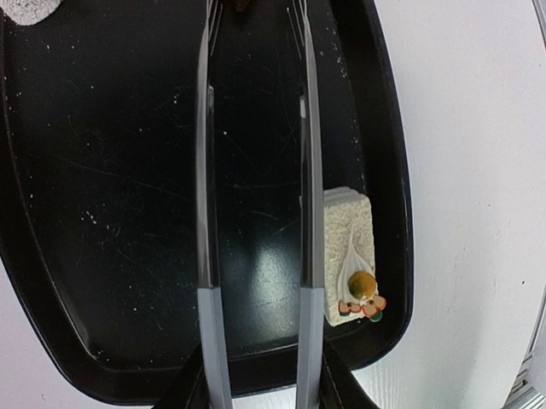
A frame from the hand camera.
Of point (x=177, y=331) and point (x=315, y=388), the one nearer the lens is point (x=315, y=388).
From where the picture was taken, point (x=372, y=324) is about 18 centimeters away.
From the lens, point (x=84, y=152) is about 14 centimeters away.
Point (x=464, y=229) has a depth from the camera of 17 centimeters.
The Euclidean distance from point (x=84, y=152) to point (x=372, y=324) measures 21 centimeters.
